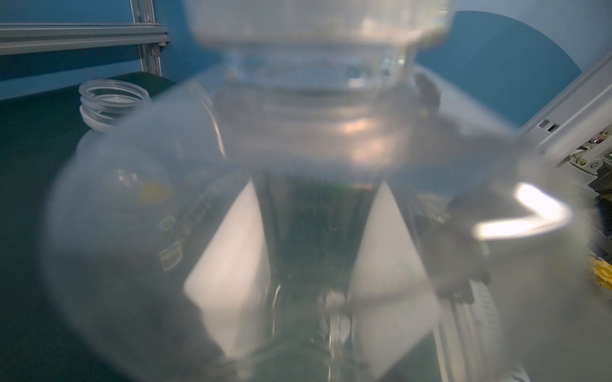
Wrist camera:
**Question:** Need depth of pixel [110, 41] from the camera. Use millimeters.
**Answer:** 443

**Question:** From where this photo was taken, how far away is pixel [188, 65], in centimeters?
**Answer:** 57.9

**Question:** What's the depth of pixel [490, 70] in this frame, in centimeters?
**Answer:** 41.7

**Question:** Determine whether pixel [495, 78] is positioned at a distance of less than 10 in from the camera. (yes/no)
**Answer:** no

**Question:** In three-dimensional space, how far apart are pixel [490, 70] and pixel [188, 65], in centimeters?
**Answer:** 70.2

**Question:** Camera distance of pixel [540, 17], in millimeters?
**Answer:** 364

